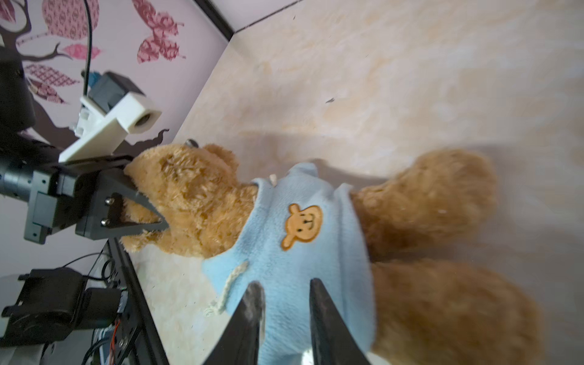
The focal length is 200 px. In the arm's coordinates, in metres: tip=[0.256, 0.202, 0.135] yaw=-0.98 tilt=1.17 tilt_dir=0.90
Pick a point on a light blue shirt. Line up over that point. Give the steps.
Light blue shirt: at (331, 259)
Spot straight below the gripper: (363, 305)
Gap right in the image ≈ 0.010 m (as if seen from straight overhead; perspective puts the point's pixel left of the landing spot)
Gap up in the image ≈ 0.019 m
Image right, in the arm's axes = (cos(yaw), sin(yaw)) = (cos(-0.98), sin(-0.98)) = (0.557, -0.830)
Image up, in the arm's axes = (-sin(yaw), cos(yaw)) = (0.830, 0.557)
Move = gap right × image right + gap up × image up = 0.010 × (0.557, -0.830) + 0.019 × (0.830, 0.557) = (0.021, 0.002) m
New position = tip + move = (0.256, 0.202) + (0.021, 0.002) = (0.277, 0.204) m
Length of the move = √(0.021² + 0.002²) = 0.021 m
Lined up before the move (within 0.02 m)? 0.021 ≥ 0.02, so no
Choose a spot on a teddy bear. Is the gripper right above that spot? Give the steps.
Teddy bear: at (284, 231)
Spot straight below the gripper: (363, 305)
Gap right in the image ≈ -0.020 m
Gap up in the image ≈ 0.040 m
Image right, in the arm's axes = (cos(yaw), sin(yaw)) = (cos(-0.98), sin(-0.98)) = (0.557, -0.830)
Image up, in the arm's axes = (-sin(yaw), cos(yaw)) = (0.830, 0.557)
Move = gap right × image right + gap up × image up = -0.020 × (0.557, -0.830) + 0.040 × (0.830, 0.557) = (0.022, 0.039) m
New position = tip + move = (0.256, 0.202) + (0.022, 0.039) = (0.278, 0.241) m
Length of the move = √(0.022² + 0.039²) = 0.045 m
Lined up (within 0.02 m)? 0.045 ≥ 0.02, so no
